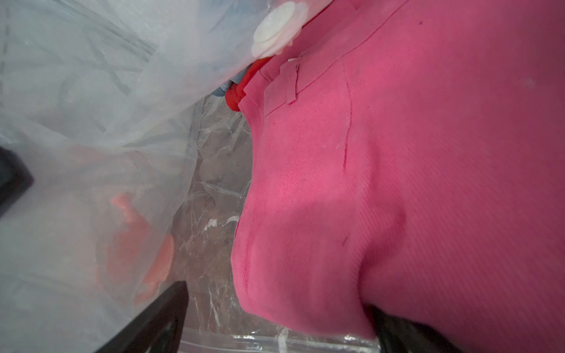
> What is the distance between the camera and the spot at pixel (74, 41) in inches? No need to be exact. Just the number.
20
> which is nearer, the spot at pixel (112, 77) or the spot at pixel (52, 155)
spot at pixel (52, 155)
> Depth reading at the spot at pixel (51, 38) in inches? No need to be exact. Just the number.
19
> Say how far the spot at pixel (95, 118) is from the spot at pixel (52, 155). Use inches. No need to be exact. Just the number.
5
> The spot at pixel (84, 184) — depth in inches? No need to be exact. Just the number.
18
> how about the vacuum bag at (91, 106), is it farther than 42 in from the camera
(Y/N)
N
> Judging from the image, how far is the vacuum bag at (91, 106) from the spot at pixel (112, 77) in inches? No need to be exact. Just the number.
4
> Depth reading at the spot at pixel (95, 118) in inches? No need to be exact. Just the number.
20
